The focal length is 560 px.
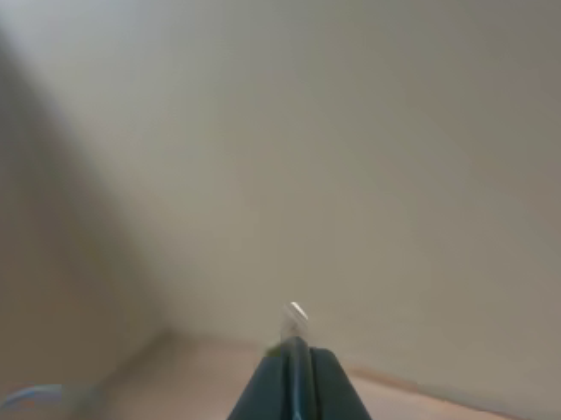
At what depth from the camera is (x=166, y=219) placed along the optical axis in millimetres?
1026

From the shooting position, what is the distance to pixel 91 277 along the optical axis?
1130 mm

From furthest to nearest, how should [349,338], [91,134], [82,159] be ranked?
[82,159] > [91,134] > [349,338]

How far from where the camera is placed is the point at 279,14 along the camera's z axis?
0.64m

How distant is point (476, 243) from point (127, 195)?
2.204 ft

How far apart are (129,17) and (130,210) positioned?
0.41 m

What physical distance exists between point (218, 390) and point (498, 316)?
0.54 meters

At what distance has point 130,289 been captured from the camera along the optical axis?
1.19 metres

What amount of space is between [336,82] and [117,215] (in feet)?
2.12

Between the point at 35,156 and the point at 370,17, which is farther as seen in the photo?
the point at 35,156

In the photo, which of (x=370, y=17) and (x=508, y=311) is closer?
(x=370, y=17)

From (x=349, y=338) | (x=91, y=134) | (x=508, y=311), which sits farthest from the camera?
(x=91, y=134)

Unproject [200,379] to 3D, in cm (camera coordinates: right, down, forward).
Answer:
(-14.7, 31.6, 106.6)

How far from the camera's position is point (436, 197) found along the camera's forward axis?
64.6 centimetres

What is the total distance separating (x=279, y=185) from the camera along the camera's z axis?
2.614 feet

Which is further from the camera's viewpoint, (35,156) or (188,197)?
(35,156)

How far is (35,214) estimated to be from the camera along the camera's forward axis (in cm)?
104.6

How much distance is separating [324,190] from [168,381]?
565 mm

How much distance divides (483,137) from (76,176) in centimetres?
81.3

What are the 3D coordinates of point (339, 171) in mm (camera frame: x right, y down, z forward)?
(77, -50, 714)

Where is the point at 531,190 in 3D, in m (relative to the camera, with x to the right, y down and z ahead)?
(0.262, -0.021, 0.569)

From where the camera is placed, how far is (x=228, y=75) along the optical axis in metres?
0.74

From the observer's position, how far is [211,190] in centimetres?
89.7
